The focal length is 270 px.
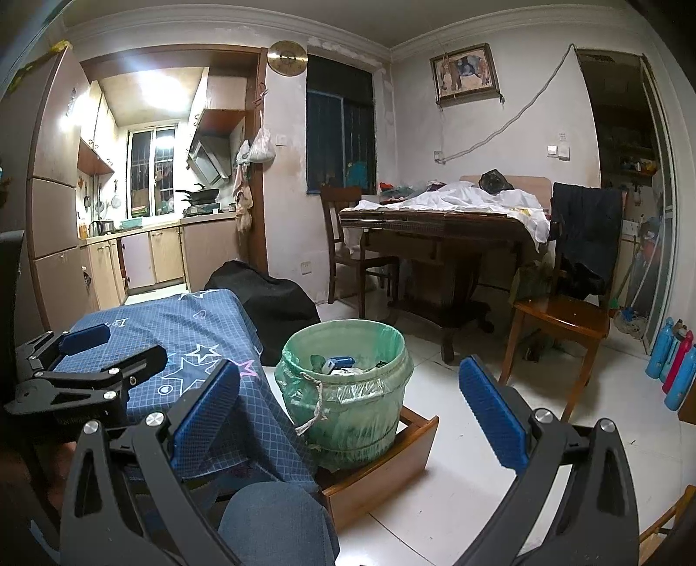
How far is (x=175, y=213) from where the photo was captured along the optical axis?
319.1 cm

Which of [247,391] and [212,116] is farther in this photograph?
[212,116]

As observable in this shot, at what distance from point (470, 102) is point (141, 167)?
4137mm

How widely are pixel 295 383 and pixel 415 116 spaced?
2.549 meters

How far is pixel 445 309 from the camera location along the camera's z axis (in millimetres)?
1438

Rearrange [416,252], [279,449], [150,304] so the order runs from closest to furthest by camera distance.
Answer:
1. [279,449]
2. [150,304]
3. [416,252]

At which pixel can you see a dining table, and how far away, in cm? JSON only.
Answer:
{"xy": [440, 226], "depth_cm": 84.8}

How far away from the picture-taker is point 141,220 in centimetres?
268.0

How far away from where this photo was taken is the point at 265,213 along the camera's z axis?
69.33 inches

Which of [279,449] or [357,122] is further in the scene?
[357,122]

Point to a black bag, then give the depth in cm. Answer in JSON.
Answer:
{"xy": [269, 300], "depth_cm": 150.8}

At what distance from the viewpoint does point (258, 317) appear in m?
1.435

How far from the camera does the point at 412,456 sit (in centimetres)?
57.6

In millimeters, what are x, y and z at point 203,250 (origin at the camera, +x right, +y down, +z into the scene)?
(-1121, -284, 1798)

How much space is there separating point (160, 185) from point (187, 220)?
226.5cm

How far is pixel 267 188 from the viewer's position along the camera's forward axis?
5.664 feet

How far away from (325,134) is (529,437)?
236.3cm

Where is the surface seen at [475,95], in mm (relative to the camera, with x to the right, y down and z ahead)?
(995, -1546, 1549)

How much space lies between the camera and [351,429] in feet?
1.388

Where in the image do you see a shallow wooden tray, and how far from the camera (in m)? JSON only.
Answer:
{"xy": [383, 470], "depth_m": 0.499}
